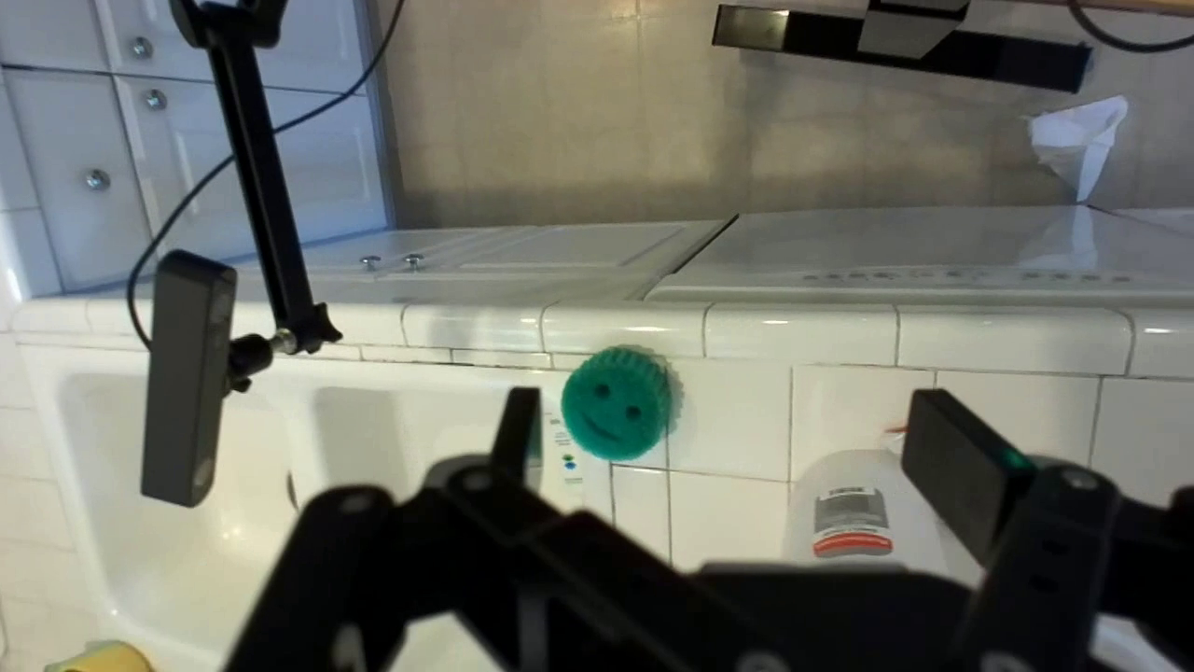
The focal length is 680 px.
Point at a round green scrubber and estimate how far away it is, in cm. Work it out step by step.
Pixel: (615, 404)
Edges: (576, 441), (666, 363)
Apparent size = √((666 − 576)² + (441 − 363)²) = 119 px
Physical size ≈ 11.0 cm
Distance = focal length × physical size / apparent size = 680 × 11.0 / 119 = 62.9 cm
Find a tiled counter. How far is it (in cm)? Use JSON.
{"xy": [728, 419], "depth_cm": 62.5}
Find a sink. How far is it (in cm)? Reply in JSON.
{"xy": [168, 552], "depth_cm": 114.8}
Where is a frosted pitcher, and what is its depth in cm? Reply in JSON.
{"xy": [868, 523], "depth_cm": 47.6}
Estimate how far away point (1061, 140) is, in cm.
125.3
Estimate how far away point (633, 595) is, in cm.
8.3
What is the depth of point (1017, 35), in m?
1.243
